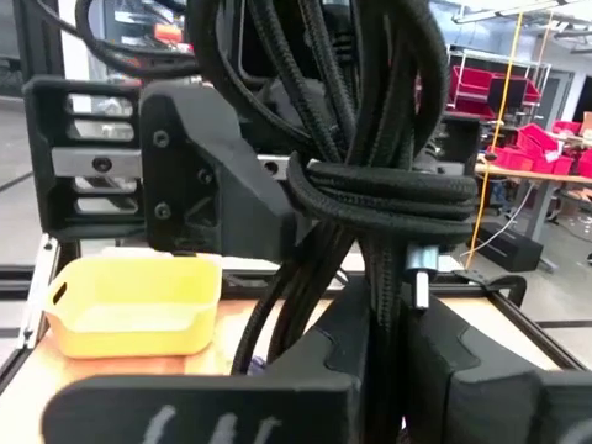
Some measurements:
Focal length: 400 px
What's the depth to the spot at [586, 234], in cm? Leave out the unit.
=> 347.4
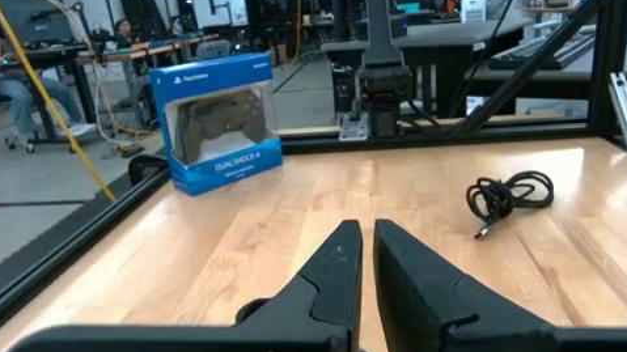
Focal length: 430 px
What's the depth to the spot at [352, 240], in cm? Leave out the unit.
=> 9.0
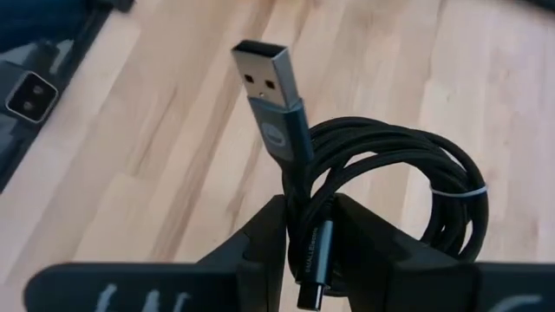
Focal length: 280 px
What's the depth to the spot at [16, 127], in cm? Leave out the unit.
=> 28.7
